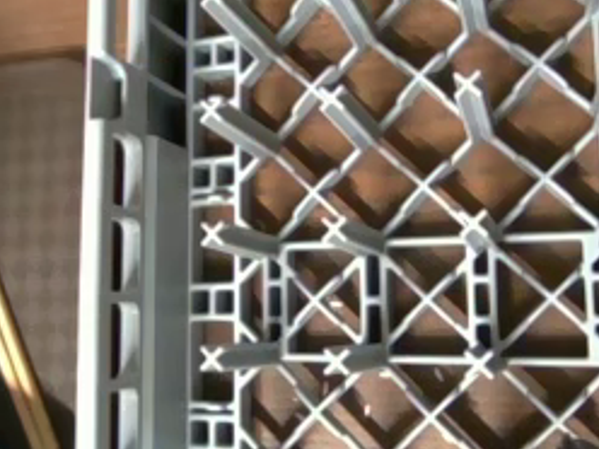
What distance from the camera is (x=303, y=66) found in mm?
418

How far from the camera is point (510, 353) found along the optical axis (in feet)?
1.211

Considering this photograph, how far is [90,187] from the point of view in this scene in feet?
1.120

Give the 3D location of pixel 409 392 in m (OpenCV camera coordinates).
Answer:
(0.050, 0.078, 0.375)

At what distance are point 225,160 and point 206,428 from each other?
0.461 feet

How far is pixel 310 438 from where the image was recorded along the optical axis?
0.392m

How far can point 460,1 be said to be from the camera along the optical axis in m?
0.355

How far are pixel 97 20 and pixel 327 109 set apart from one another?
0.114m

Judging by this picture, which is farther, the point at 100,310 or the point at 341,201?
the point at 341,201

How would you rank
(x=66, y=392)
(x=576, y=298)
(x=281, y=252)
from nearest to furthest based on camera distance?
(x=576, y=298)
(x=281, y=252)
(x=66, y=392)

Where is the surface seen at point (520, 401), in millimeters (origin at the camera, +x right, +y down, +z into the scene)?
(98, 80, 366)

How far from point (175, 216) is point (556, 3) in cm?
21.0

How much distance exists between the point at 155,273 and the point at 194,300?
37mm

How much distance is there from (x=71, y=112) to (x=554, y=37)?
0.268 m

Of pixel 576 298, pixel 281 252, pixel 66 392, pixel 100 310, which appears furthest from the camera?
pixel 66 392

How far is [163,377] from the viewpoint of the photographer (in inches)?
15.06

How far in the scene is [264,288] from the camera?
399mm

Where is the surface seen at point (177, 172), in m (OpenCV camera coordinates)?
(-0.065, -0.027, 0.406)

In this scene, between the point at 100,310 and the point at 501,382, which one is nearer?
the point at 100,310

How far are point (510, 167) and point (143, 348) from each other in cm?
19.3

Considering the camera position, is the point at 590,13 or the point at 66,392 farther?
the point at 66,392

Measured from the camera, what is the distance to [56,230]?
45.3 cm

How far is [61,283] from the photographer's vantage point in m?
0.447
